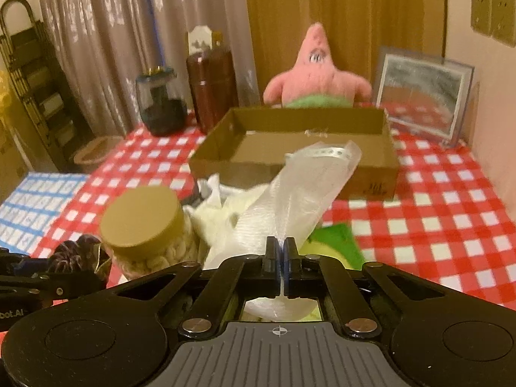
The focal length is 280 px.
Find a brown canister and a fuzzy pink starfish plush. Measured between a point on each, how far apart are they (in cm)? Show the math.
Brown canister: pixel (211, 72), depth ≈ 57.5 cm
Fuzzy pink starfish plush: pixel (314, 82), depth ≈ 55.4 cm
Offset across the image ≈ 22.2 cm
Depth offset = 57.5 - 55.4 = 2.1 cm
Distance = √(offset across the image² + depth offset²) = √(22.2² + 2.1²) = 22.3 cm
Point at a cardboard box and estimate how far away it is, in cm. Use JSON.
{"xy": [247, 147], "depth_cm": 58.9}
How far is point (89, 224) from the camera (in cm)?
43.7
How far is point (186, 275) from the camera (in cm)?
7.9
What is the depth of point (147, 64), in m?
1.513
